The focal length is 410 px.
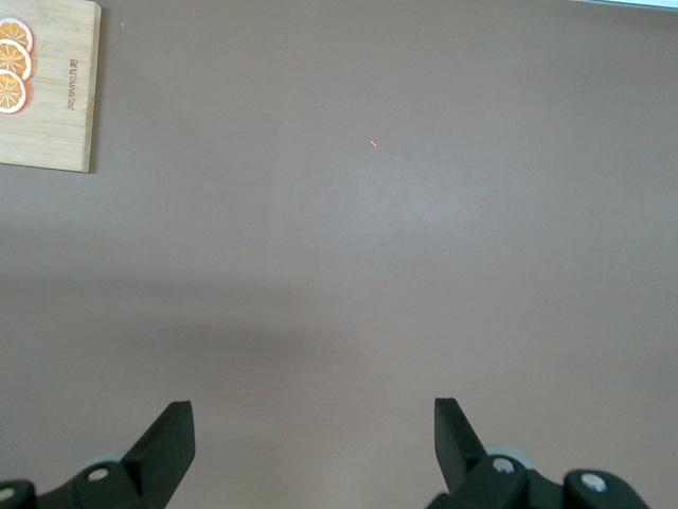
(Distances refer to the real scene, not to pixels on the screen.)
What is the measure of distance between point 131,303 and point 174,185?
190 mm

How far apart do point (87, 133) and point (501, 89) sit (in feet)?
2.010

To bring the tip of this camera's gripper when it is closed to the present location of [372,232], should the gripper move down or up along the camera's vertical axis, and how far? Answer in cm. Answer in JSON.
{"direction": "up", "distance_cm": 9.5}

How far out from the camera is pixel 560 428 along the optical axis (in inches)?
24.93

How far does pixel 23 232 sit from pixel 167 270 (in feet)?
0.727

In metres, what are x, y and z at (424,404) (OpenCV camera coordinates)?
(0.127, 0.228, 0.629)

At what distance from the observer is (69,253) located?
61.0 centimetres

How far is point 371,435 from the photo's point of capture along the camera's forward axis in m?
0.631

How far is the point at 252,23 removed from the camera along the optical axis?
596mm

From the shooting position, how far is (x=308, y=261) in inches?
24.23

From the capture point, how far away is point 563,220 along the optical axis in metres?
0.616

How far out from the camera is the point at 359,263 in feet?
2.022

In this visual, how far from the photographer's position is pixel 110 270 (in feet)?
2.009

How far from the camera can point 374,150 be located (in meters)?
0.608

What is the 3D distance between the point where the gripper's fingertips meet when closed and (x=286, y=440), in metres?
0.523

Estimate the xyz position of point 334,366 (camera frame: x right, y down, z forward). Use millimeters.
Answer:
(-11, 168, 624)

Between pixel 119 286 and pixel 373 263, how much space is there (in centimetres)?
38.4

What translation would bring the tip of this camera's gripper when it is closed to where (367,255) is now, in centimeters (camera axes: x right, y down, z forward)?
(4.9, -6.1, 45.2)

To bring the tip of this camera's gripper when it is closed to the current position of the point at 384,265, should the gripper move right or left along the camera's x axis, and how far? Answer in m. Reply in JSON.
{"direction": "right", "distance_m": 0.074}

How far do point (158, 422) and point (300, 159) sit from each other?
513 mm

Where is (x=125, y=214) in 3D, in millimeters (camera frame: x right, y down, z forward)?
(-322, -62, 608)

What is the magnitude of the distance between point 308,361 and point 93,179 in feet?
1.378
